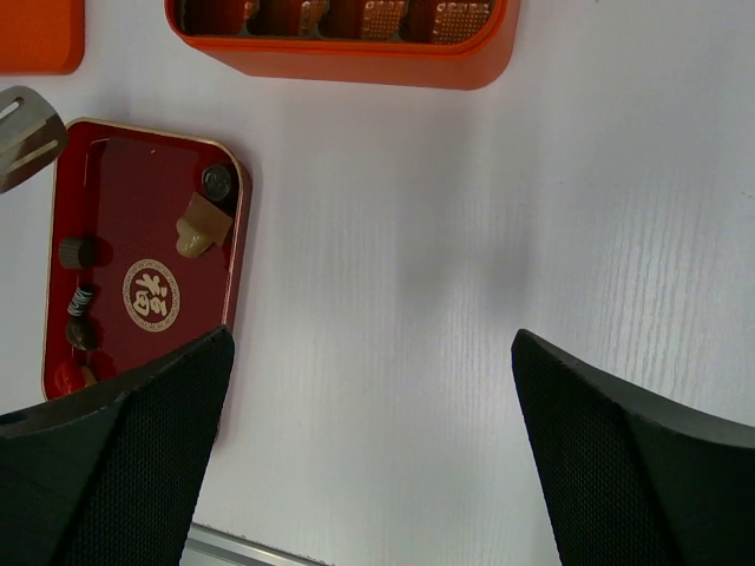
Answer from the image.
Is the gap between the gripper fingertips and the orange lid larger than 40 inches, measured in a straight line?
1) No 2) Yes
1)
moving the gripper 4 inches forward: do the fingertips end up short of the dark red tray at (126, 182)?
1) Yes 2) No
1)
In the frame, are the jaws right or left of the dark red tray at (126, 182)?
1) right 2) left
1)
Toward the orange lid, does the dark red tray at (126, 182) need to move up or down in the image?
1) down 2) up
2)
